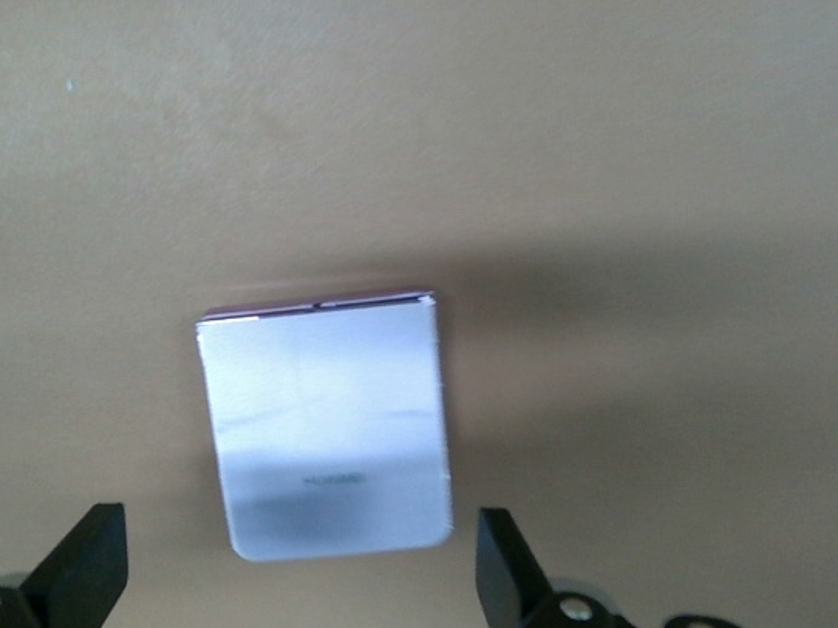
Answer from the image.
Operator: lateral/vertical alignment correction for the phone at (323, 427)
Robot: Right by 0.4 cm / up by 1.9 cm
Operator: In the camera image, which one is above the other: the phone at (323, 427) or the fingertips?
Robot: The phone at (323, 427)
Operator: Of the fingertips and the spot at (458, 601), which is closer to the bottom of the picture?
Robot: The spot at (458, 601)
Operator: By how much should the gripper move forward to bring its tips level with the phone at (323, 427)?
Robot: 2.5 cm
